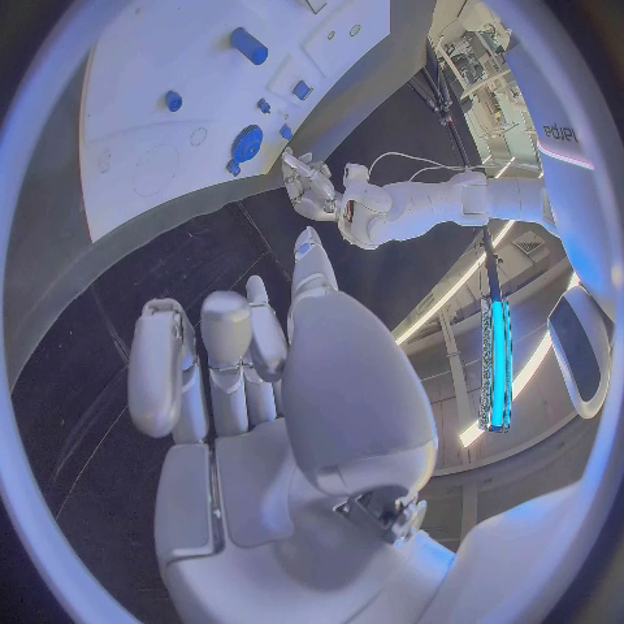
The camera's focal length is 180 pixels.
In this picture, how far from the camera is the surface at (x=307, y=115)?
Roughly 11.4 inches.
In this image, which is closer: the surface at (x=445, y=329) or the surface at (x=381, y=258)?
The surface at (x=381, y=258).
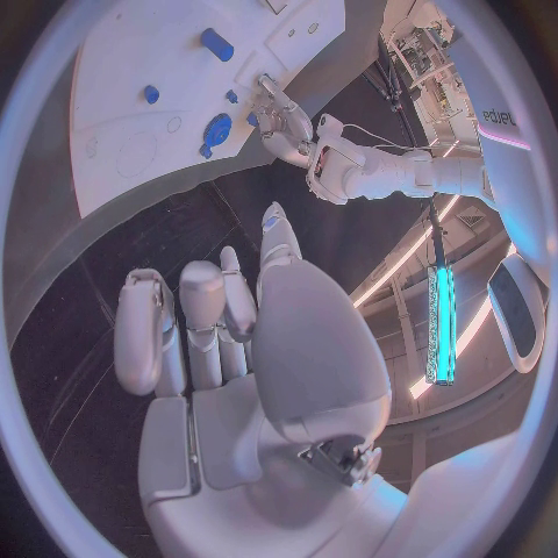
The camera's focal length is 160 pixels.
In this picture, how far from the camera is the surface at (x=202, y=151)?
Roughly 9.8 inches.
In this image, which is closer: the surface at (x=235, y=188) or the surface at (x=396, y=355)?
The surface at (x=235, y=188).
